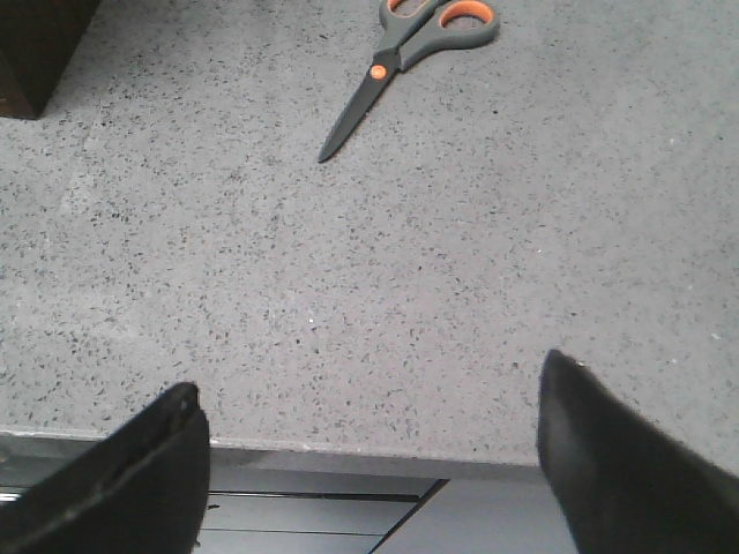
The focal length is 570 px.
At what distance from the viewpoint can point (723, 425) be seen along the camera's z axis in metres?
0.269

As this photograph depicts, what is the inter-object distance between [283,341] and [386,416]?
5.9 cm

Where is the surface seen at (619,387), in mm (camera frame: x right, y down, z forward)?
(121, 59, 273)

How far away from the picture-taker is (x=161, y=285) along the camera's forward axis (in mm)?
276

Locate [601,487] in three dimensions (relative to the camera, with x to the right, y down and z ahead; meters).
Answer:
(0.037, 0.035, 0.090)

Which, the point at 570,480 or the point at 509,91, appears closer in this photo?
the point at 570,480

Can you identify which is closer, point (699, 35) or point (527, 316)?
point (527, 316)

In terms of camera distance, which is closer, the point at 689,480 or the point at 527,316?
the point at 689,480

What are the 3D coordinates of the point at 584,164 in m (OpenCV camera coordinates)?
(0.133, -0.060, 0.348)

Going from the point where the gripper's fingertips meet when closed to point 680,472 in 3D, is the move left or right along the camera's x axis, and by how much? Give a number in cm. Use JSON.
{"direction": "right", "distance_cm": 3.9}

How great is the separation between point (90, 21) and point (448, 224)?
0.868ft

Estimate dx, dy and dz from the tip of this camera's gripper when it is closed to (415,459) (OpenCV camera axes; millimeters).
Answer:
(18, 53, 131)

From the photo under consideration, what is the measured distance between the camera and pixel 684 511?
68mm

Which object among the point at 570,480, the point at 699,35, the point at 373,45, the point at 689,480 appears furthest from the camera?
the point at 699,35

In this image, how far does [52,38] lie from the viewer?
0.325 metres

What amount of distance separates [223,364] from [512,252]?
0.161 metres

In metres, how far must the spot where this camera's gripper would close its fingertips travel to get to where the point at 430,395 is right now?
0.150

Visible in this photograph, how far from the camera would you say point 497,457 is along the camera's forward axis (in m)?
0.249

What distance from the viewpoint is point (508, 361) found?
27.4cm

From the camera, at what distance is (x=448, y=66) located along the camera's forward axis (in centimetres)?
38.3

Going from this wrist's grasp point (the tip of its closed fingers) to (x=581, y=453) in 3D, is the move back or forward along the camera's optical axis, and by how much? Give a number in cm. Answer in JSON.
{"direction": "back", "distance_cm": 2.0}

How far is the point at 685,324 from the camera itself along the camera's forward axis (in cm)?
29.5

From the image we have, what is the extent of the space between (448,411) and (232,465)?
9.9 cm

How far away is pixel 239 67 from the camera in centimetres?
36.1

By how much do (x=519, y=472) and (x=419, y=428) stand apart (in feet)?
0.161

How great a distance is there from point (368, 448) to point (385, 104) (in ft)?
0.696

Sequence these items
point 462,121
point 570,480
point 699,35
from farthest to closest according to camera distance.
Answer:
point 699,35 > point 462,121 > point 570,480
